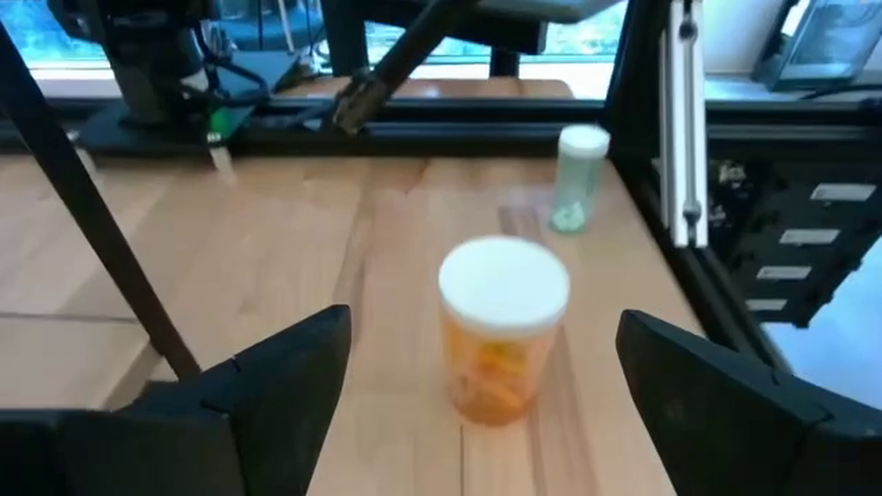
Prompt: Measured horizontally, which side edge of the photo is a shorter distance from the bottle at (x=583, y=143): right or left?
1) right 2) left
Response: 1

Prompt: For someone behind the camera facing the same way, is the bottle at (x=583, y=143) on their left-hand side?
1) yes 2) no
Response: 2

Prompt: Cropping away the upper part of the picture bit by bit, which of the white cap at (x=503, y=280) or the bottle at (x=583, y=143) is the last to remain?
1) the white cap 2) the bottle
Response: 1

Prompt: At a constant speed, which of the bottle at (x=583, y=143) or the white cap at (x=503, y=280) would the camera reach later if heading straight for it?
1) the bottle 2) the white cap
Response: 1

